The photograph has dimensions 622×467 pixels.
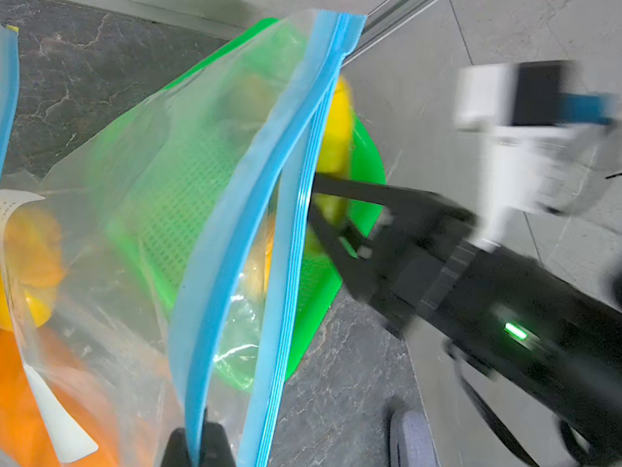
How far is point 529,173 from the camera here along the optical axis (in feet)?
0.836

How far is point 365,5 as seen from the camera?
0.716 metres

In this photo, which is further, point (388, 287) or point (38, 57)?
point (38, 57)

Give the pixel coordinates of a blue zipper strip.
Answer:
(247, 222)

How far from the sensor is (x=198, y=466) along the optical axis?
7.9 cm

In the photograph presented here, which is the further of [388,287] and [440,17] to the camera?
[440,17]

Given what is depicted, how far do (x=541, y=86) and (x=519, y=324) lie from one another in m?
0.112

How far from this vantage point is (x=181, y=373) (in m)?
0.087

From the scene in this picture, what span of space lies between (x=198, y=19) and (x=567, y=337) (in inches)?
21.18

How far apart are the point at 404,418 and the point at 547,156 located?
46.7cm

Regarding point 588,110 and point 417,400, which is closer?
point 588,110

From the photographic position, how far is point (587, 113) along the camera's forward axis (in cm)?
24.3

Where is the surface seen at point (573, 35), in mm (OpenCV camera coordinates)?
(316, -236, 629)

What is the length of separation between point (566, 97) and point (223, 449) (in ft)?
0.758

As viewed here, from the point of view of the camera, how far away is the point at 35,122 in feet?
1.159

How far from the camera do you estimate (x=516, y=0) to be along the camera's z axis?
0.660 meters

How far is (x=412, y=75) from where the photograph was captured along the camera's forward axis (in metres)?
0.759

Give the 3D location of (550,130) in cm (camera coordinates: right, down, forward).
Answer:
(11.2, -4.8, 24.4)
